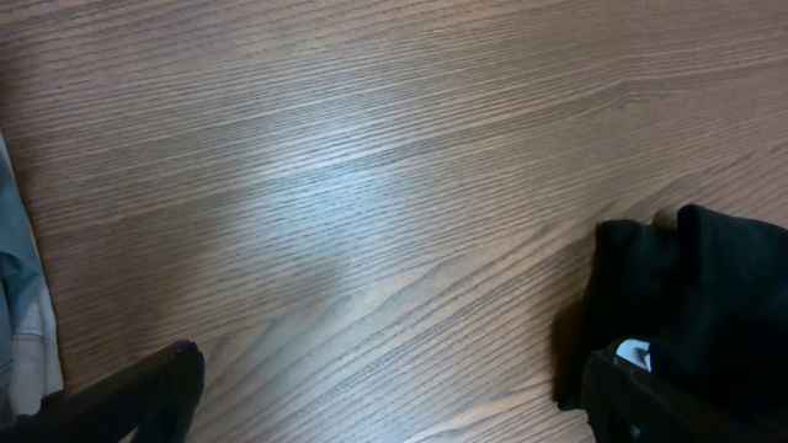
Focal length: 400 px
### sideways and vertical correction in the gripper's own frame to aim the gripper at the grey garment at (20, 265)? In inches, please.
7.1 inches left and 1.2 inches down.

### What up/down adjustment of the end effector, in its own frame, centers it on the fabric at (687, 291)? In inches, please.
4.8 inches down.

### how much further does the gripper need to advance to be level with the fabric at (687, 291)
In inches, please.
7.8 inches.

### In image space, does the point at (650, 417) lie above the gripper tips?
No.

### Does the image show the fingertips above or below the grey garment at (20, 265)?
Below.

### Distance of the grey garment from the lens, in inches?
7.5 inches.

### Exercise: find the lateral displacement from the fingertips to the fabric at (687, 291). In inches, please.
9.5 inches right.

